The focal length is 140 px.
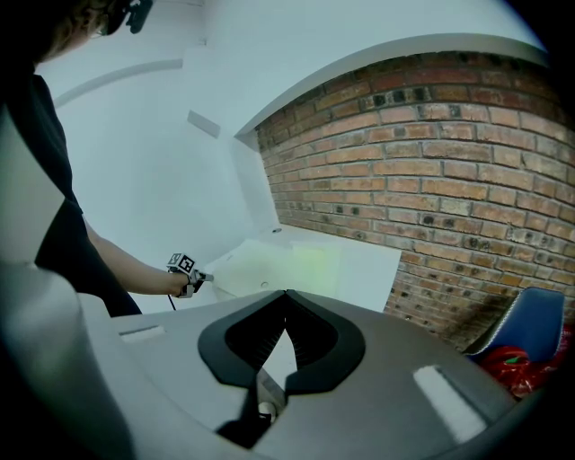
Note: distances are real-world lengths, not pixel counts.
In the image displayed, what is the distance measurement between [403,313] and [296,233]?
2.613 feet

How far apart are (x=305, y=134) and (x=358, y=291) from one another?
67.7 centimetres

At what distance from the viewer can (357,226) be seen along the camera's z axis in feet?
1.925

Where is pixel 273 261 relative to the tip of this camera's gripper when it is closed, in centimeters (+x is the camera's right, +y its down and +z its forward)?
(-6.7, 11.4, 51.8)

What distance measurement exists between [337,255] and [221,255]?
781 mm

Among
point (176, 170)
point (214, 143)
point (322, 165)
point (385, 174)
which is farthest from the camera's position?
point (214, 143)

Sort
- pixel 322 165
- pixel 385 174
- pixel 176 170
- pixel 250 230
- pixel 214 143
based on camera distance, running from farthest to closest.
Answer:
pixel 250 230, pixel 214 143, pixel 176 170, pixel 322 165, pixel 385 174

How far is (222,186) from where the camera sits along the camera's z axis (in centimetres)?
84.0

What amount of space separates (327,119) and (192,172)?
31.49 inches

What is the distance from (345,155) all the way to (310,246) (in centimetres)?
43.7

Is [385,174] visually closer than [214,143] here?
Yes

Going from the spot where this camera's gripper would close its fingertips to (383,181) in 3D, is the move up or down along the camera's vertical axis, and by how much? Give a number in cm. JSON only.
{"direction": "up", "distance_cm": 21.6}

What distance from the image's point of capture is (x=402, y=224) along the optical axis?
16.96 inches

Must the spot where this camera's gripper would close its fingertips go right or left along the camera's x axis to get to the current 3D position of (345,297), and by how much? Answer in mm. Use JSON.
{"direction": "right", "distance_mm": 181}

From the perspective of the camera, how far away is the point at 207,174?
768mm

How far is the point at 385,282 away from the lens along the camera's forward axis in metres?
0.371

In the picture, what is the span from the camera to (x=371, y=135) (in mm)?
381

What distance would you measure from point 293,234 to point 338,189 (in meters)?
0.386

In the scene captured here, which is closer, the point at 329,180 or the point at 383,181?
the point at 383,181

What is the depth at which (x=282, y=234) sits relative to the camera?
0.866 meters

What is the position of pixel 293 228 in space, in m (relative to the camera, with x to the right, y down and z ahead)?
(0.027, 0.015, 0.906)

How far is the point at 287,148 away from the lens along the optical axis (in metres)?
0.672

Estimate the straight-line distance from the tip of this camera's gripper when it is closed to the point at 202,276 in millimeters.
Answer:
511

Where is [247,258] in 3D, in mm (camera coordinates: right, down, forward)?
(-224, 171, 699)

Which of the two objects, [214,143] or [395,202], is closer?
[395,202]

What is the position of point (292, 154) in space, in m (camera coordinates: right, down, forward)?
(0.016, -0.378, 0.668)

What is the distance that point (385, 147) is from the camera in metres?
0.368
